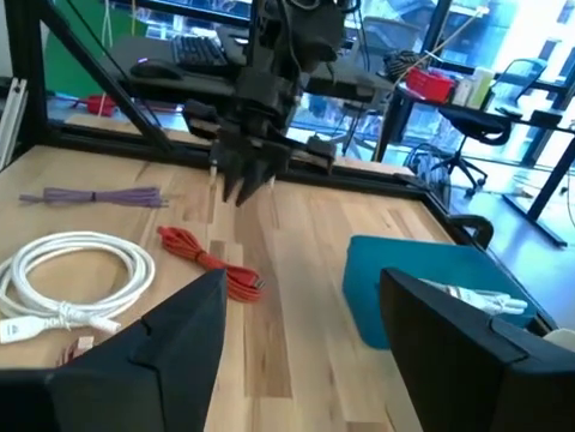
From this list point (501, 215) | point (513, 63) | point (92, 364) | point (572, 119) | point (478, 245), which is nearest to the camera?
point (92, 364)

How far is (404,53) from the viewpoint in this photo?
8.157 ft

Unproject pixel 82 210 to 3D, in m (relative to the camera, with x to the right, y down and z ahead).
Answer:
(-0.273, -0.007, 0.504)

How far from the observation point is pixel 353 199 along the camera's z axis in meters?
0.717

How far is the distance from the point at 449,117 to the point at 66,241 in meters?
3.142

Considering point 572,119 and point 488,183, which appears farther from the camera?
point 488,183

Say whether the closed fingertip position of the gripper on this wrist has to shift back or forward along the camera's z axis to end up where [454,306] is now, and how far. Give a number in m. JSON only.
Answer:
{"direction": "back", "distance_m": 0.029}

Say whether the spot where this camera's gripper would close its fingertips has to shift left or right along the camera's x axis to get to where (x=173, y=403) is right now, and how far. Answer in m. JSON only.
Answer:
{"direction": "left", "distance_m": 0.026}

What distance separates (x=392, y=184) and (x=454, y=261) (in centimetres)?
29.8

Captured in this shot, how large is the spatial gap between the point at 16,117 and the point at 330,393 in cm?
59.6

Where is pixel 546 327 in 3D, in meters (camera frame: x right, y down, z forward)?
(0.313, 0.134, 0.478)

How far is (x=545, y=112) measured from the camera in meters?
2.474

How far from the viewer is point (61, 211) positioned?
492mm

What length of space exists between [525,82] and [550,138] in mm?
1004

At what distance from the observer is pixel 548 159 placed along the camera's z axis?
3.971 m

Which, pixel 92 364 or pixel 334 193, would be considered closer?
pixel 92 364

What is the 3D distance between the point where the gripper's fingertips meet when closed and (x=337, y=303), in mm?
362

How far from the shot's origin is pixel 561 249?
2728mm

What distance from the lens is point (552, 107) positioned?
3.844 meters

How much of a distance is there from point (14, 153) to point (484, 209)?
3179mm

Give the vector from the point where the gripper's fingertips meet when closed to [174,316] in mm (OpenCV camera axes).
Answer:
(-28, 1, -35)

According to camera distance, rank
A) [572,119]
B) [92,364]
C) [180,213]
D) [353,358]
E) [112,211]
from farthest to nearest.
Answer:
[572,119] → [180,213] → [112,211] → [353,358] → [92,364]

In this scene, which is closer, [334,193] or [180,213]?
[180,213]

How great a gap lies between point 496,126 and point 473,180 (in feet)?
1.684

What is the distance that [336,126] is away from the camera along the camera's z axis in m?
3.476

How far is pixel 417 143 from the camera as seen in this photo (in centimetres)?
362.2

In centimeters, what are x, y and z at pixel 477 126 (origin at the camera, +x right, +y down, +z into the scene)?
(149.8, -70.6, 311.6)
